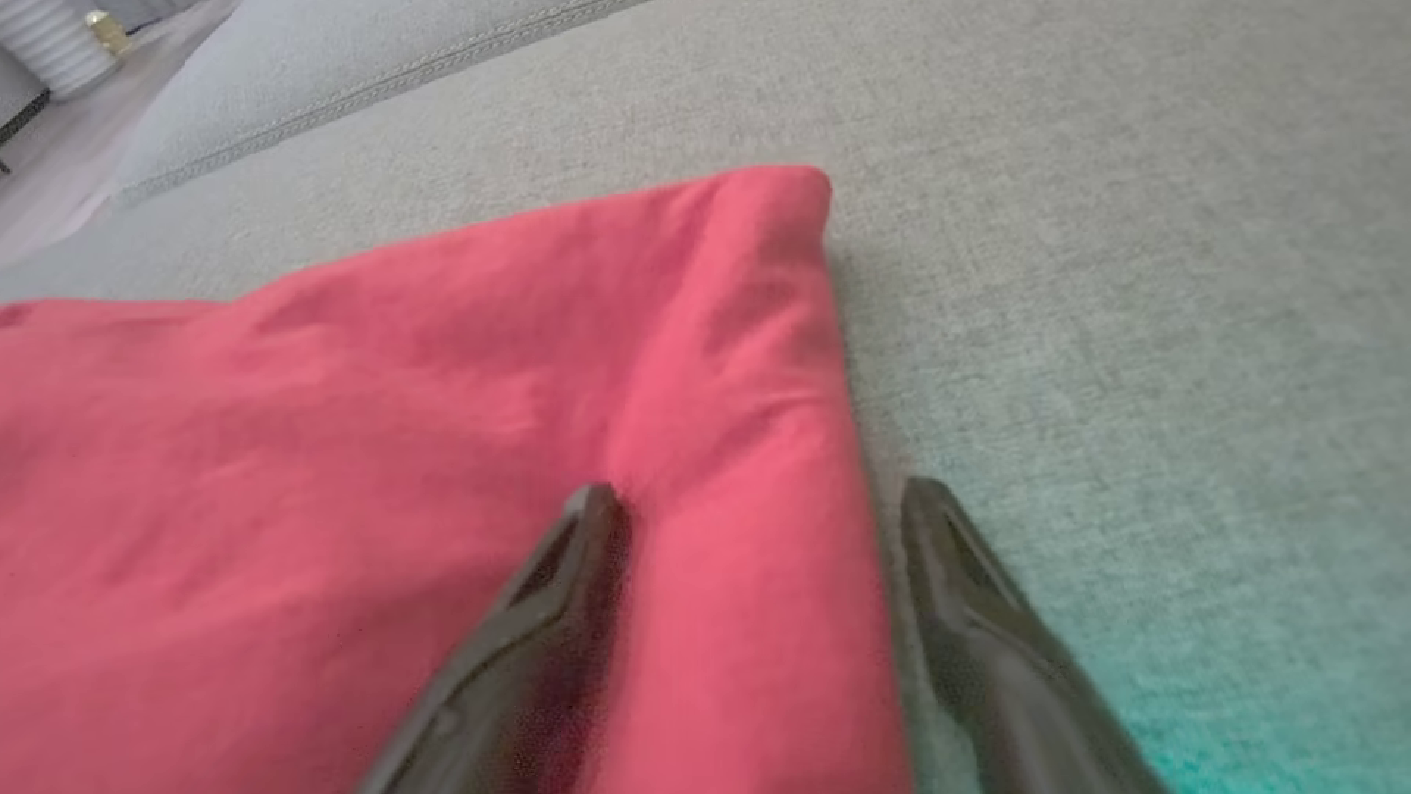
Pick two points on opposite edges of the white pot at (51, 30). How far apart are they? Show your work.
Physical span ≈ 26.9 cm
Edges: (17, 59), (75, 11)
Span in pixels = √((75 - 17)² + (59 - 11)²) = 75 px
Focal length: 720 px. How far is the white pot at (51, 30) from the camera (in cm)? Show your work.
Distance = focal length · physical span / span in pixels = 720 · 26.9 / 75 = 258.2 cm
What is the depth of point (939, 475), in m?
0.101
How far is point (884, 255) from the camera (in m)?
0.131
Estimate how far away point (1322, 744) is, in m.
0.073
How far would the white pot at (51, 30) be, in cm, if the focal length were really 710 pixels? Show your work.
Distance = focal length · physical span / span in pixels = 710 · 26.9 / 75 = 254.7 cm
